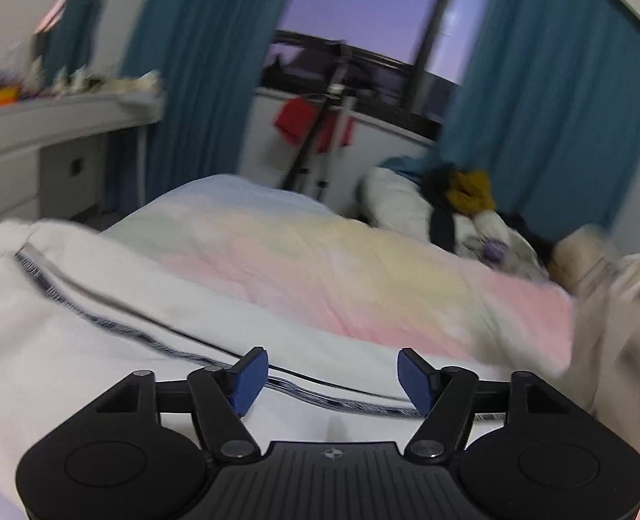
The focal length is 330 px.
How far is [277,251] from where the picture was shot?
504 mm

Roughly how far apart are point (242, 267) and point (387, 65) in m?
1.778

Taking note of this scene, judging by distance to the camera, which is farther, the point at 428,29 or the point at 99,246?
the point at 428,29

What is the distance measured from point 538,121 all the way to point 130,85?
2.234m

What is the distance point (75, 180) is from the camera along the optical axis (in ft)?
4.938

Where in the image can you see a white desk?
[48,130]

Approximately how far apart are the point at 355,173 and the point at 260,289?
1488mm

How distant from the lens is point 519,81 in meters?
1.358

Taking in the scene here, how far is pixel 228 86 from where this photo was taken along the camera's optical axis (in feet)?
5.291

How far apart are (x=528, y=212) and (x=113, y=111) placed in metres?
2.240

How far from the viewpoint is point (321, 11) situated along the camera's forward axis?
1.575 meters

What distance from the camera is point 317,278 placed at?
47.8 cm

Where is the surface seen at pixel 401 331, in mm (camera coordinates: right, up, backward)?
(113, -98, -437)

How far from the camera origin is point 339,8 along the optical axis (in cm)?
155.8

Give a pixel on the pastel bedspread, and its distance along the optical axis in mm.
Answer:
(352, 269), 537 mm

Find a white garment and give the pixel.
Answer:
(82, 330)

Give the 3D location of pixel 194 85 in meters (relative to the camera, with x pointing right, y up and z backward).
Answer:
(-0.740, 1.025, -1.614)

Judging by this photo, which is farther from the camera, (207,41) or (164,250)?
(207,41)

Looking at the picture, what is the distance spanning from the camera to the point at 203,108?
1651 mm

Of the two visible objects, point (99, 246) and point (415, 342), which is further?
point (415, 342)
